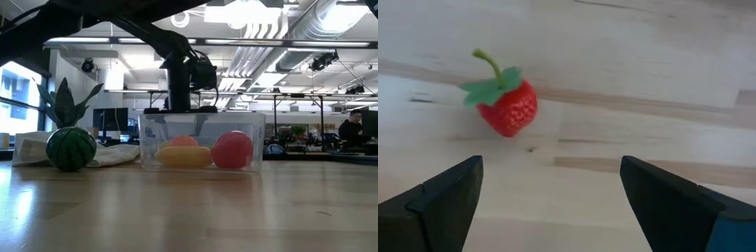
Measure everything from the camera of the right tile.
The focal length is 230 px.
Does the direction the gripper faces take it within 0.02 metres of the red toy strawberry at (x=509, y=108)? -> no
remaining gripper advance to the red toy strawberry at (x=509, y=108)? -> approximately 1.9 centimetres
